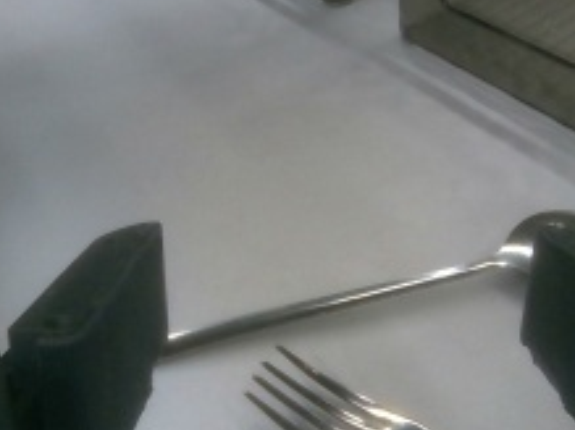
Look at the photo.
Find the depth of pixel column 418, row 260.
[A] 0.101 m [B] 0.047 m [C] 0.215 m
[C]
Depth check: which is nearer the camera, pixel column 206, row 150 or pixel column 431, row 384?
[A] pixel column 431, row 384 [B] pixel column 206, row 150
[A]
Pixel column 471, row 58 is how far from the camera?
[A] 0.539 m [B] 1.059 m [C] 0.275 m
[C]
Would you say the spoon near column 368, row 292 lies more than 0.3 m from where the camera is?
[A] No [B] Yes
[A]
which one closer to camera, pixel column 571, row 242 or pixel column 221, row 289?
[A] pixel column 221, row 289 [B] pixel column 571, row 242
[B]
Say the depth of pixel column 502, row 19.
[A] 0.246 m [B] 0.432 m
[A]
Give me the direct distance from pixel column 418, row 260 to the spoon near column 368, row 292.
0.024 m.
